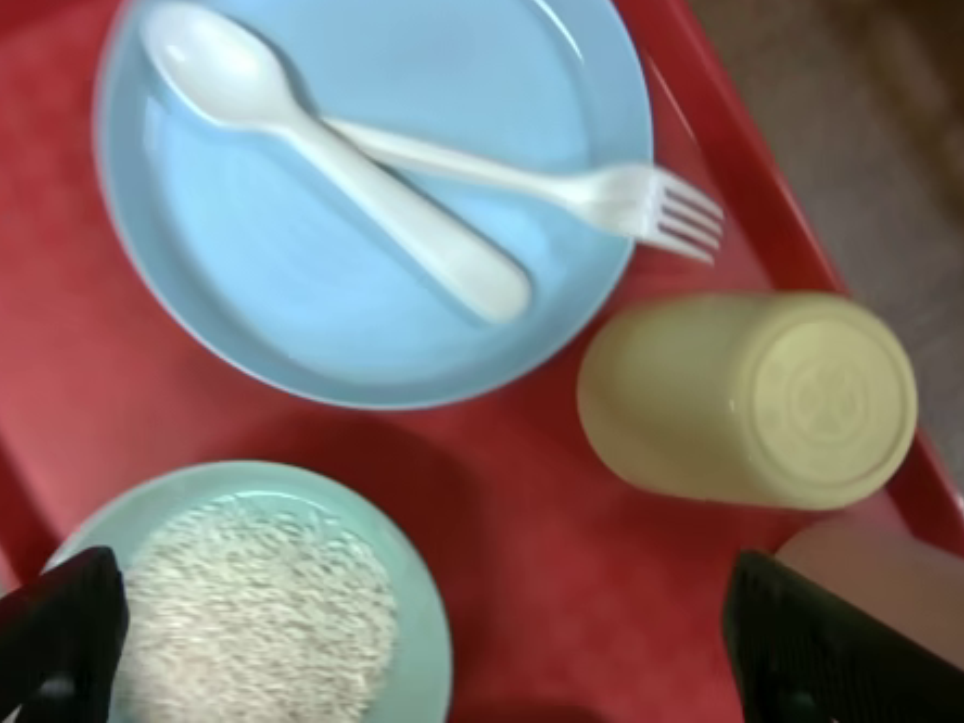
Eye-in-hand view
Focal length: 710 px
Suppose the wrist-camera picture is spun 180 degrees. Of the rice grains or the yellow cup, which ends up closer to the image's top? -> The rice grains
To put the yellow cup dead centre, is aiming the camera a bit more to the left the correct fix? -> No
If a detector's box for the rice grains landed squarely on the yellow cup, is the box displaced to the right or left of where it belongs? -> Right
